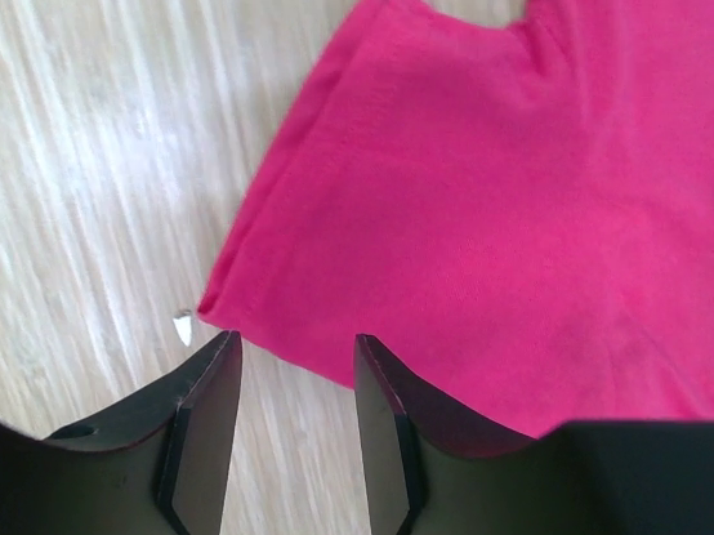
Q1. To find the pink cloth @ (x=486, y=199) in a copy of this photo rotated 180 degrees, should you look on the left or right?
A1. left

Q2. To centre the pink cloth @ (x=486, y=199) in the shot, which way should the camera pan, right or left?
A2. right

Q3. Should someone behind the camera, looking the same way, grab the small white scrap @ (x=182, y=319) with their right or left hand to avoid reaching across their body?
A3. left

